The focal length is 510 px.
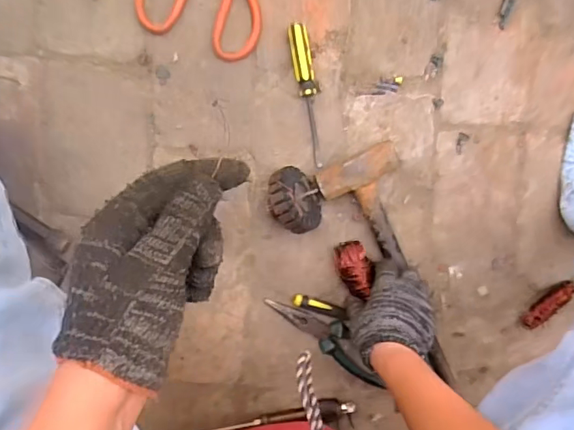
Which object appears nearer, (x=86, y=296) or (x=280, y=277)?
(x=86, y=296)

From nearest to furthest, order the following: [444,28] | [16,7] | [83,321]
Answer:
[83,321] → [16,7] → [444,28]

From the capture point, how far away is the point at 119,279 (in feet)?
0.807

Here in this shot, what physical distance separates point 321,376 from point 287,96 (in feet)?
1.173

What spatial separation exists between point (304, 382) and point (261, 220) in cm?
33.8

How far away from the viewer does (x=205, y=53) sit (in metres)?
0.603

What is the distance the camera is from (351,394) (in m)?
0.664

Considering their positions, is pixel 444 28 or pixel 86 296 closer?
pixel 86 296

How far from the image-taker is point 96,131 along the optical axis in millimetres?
594

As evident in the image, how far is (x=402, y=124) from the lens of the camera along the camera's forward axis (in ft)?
2.103

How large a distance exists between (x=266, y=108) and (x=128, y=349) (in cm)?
43.4

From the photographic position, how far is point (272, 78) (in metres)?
0.619

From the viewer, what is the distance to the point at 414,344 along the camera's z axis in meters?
0.527

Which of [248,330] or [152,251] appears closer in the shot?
[152,251]

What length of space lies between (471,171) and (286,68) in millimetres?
270

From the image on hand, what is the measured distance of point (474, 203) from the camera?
661mm

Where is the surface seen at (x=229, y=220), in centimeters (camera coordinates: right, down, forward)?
(-7.1, 0.7, 63.0)

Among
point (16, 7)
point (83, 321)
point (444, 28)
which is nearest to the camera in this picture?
point (83, 321)

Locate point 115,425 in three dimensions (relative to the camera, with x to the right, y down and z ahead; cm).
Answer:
(-8.4, 10.4, 25.1)

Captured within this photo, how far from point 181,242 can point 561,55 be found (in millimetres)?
612

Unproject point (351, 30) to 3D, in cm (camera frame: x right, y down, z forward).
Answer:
(8.0, -22.7, 62.5)

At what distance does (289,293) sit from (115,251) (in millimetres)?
402

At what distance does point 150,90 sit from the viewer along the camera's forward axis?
598 mm
